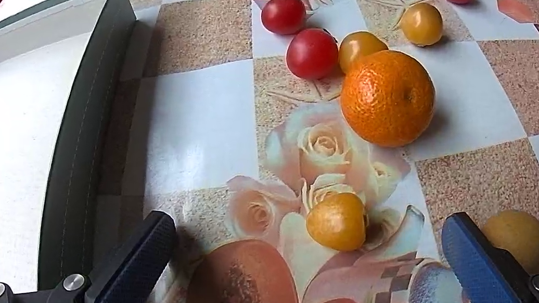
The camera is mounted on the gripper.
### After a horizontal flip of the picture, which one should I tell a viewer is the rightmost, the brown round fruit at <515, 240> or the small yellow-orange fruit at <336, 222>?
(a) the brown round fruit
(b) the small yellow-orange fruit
(b) the small yellow-orange fruit

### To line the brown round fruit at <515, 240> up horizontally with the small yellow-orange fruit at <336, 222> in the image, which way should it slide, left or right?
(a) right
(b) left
(b) left

